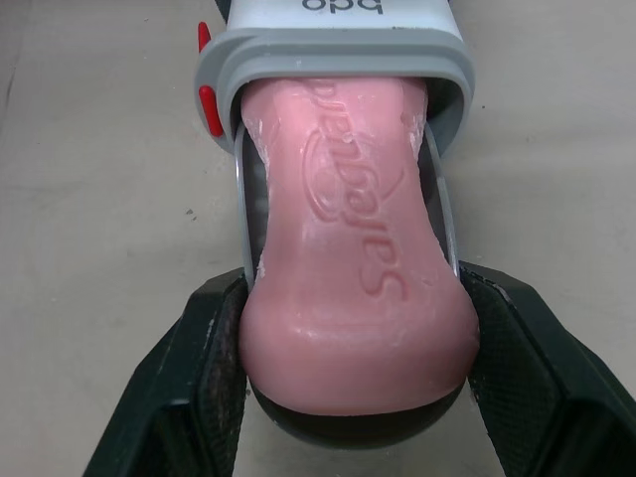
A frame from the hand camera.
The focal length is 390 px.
Of the spot at pixel x=510, y=349 and the spot at pixel x=107, y=257, nearest the camera position is the spot at pixel x=510, y=349.
Of the spot at pixel x=168, y=379 and the spot at pixel x=359, y=156, the more distant from the viewpoint is the spot at pixel x=359, y=156.
The camera is separated from the spot at pixel x=300, y=23 by 9.2 cm.
From where the picture was taken, the spot at pixel x=552, y=220 is about 12.4 cm away.
The spot at pixel x=129, y=91 lies at roughly 14.8 cm from the camera.
A string stretched from the spot at pixel x=107, y=257 to the spot at pixel x=552, y=220 would measure 14.0 cm.
